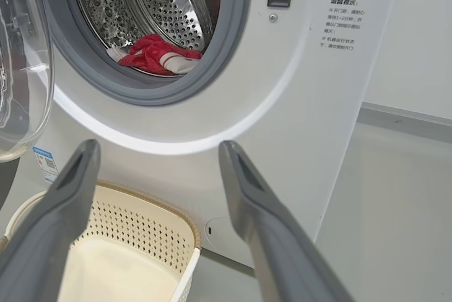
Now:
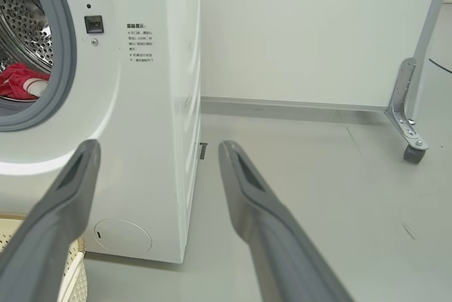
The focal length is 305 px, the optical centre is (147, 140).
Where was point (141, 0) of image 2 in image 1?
out of view
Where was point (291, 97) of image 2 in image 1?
out of view
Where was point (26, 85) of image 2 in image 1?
[163, 59]
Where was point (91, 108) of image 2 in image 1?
[243, 95]
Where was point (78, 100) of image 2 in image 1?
[230, 83]
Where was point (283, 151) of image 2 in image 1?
[430, 176]
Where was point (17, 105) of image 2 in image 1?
[150, 79]
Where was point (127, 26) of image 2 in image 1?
[332, 1]
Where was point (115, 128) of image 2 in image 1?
[271, 121]
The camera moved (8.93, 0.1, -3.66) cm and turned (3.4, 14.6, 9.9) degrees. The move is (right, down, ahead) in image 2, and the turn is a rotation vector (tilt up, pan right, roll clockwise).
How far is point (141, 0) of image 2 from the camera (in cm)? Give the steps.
Match in image 1: out of view, so can't triangulate
Depth by eye ≈ 32.5 cm
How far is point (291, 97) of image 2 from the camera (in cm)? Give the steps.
Match in image 1: out of view, so can't triangulate
Depth by eye ≈ 92.5 cm
